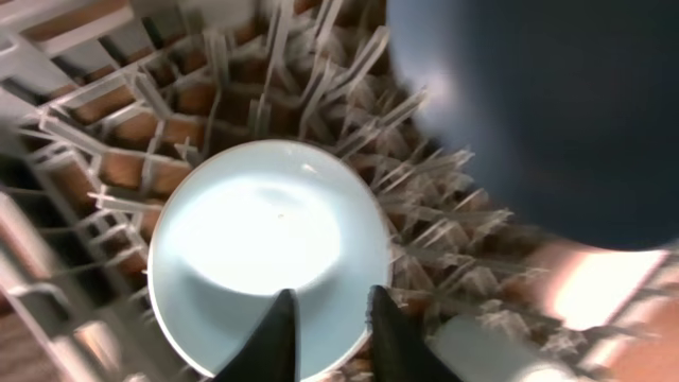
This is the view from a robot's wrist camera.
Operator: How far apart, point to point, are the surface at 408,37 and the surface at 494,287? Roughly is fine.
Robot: A string stretched from the surface at 408,37 to the surface at 494,287 would measure 0.24 m.
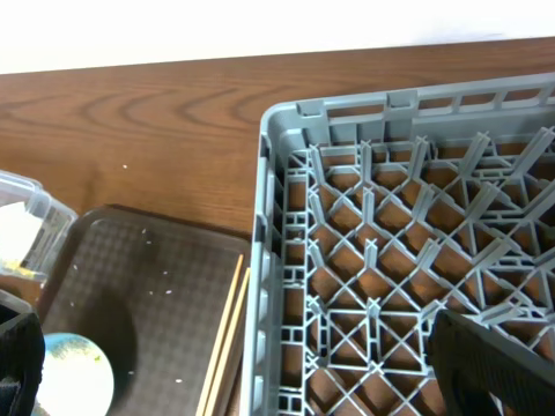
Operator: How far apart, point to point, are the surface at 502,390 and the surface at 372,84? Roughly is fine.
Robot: A string stretched from the surface at 502,390 to the surface at 372,84 would measure 0.51 m.
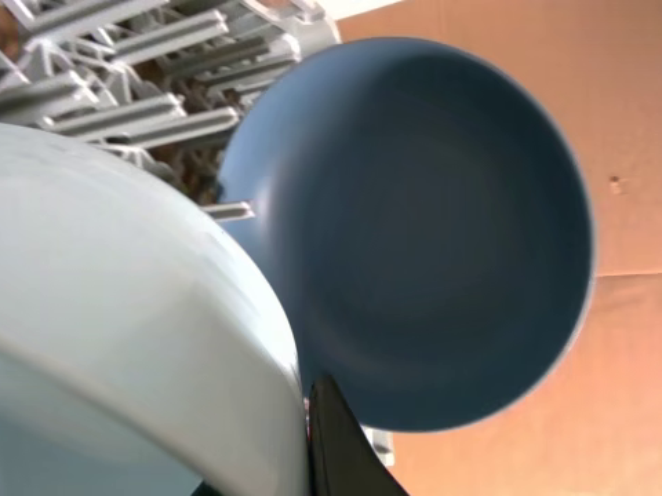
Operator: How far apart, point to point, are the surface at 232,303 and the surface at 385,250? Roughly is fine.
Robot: A string stretched from the surface at 232,303 to the surface at 385,250 would measure 0.21 m.
